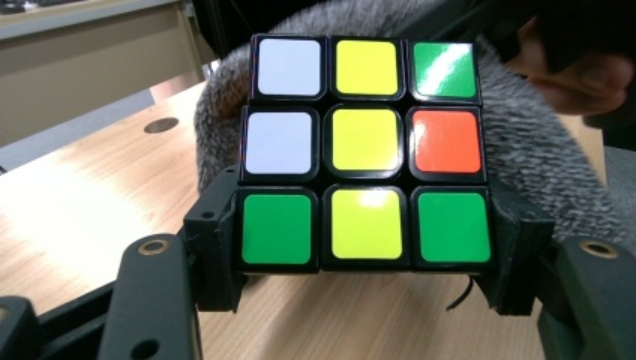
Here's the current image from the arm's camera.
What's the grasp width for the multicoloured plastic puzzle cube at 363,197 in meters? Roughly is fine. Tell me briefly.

Roughly 0.06 meters.

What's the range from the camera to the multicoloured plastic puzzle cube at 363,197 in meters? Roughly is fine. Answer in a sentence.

The camera is 0.08 meters from the multicoloured plastic puzzle cube at 363,197.

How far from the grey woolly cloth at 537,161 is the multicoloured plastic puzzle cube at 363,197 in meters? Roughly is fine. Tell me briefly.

Somewhere around 0.08 meters.

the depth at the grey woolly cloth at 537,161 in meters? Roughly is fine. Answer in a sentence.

The camera is 0.12 meters from the grey woolly cloth at 537,161.

